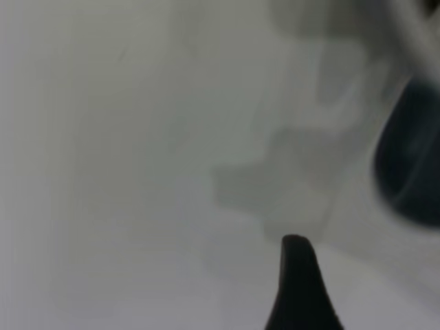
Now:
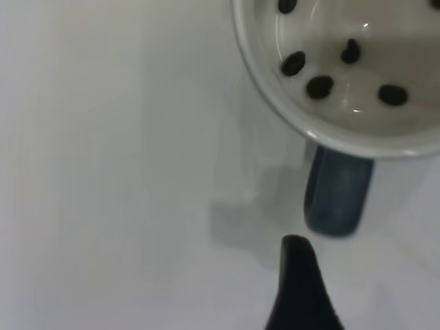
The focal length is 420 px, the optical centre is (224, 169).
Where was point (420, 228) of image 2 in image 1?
out of view
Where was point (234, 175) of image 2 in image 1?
out of view
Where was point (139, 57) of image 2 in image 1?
out of view
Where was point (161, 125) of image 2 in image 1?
out of view
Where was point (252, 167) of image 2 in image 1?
out of view
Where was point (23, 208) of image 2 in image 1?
out of view
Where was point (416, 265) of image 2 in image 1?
out of view
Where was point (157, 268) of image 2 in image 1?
out of view
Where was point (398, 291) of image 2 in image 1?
out of view
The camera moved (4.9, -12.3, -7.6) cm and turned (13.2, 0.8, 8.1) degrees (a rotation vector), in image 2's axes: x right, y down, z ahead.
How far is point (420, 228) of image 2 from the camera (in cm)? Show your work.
In image 1: out of view, so can't triangulate
Depth by eye ≈ 20.5 cm
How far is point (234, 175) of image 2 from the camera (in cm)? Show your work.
In image 1: out of view, so can't triangulate
Depth by eye ≈ 21.8 cm
